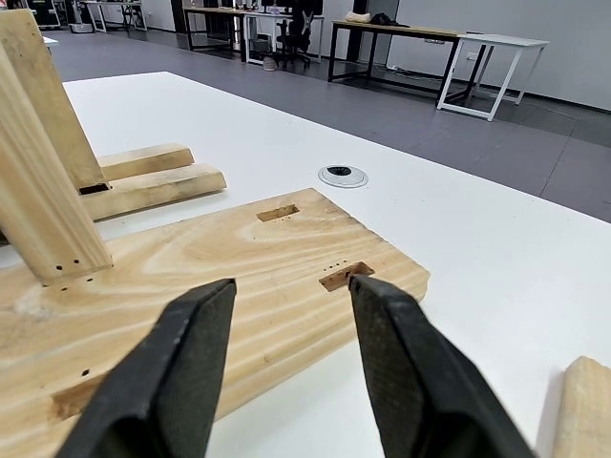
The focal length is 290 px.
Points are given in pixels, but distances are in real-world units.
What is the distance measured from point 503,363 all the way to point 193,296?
173 mm

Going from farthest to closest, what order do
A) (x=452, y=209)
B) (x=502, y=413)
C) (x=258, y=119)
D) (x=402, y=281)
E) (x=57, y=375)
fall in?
1. (x=258, y=119)
2. (x=452, y=209)
3. (x=402, y=281)
4. (x=57, y=375)
5. (x=502, y=413)

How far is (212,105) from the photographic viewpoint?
48.8 centimetres

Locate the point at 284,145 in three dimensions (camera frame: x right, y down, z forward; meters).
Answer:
(-0.023, -0.140, 0.378)

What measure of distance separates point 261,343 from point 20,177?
0.13 metres

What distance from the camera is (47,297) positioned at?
0.15 meters

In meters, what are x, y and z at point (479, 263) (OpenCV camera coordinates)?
(0.135, 0.009, 0.219)

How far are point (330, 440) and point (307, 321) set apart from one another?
0.05 meters

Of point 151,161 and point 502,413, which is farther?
point 151,161

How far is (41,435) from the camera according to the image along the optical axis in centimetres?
10.6

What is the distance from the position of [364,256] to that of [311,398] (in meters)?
0.09

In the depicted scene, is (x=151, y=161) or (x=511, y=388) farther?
(x=151, y=161)

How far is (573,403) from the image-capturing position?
13.5cm

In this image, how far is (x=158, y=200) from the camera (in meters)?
0.26

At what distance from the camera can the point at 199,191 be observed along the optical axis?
0.906 ft

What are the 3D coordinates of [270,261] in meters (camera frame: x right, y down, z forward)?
(-0.018, 0.006, 0.173)

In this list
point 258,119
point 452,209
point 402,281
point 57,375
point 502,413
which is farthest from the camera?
point 258,119

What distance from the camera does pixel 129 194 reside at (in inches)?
9.78

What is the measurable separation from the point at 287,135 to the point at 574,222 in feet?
1.11

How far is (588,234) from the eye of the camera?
259 mm

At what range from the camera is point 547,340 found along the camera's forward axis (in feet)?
0.57

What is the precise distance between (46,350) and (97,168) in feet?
0.56

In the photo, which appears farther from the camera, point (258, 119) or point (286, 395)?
point (258, 119)
